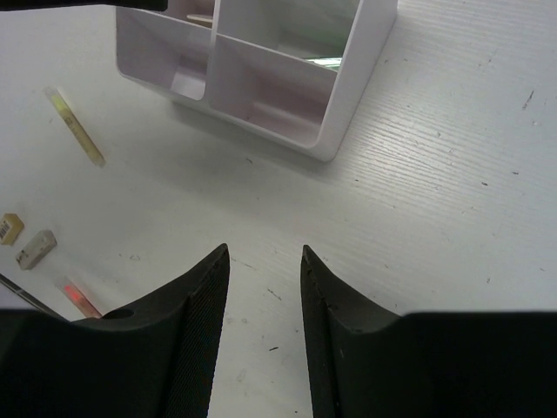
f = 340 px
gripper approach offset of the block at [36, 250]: 13.1 cm.
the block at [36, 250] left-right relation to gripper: Left.
